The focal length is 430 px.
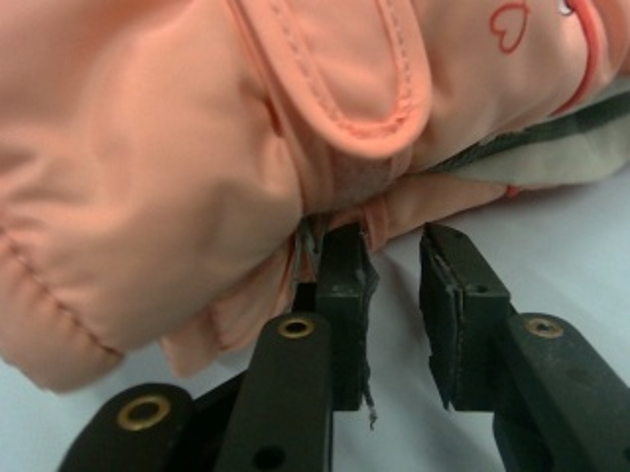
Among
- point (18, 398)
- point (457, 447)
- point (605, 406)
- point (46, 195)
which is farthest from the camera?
point (18, 398)

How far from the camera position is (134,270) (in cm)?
7.2

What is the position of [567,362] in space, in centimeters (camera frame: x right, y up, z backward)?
(3.6, -1.8, -5.8)

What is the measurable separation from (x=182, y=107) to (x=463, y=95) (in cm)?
5.0

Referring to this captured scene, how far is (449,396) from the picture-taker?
0.075m

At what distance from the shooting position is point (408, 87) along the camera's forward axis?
72 millimetres

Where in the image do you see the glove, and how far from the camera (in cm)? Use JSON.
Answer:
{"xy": [237, 128], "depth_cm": 6.9}

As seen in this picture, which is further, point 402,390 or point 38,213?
point 402,390

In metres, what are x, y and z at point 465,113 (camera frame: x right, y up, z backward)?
(0.029, 0.024, -0.080)

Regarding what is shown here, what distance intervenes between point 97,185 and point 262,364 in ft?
0.124

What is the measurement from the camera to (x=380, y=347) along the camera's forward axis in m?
0.119

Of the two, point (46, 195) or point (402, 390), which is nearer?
point (46, 195)

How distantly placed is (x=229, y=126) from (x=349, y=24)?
2.5 cm

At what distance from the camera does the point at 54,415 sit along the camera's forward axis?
131 millimetres

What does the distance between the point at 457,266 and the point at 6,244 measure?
77mm

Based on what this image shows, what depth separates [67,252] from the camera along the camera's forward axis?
7.1 cm

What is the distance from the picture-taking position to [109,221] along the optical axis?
0.227 feet

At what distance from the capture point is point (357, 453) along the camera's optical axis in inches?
4.20
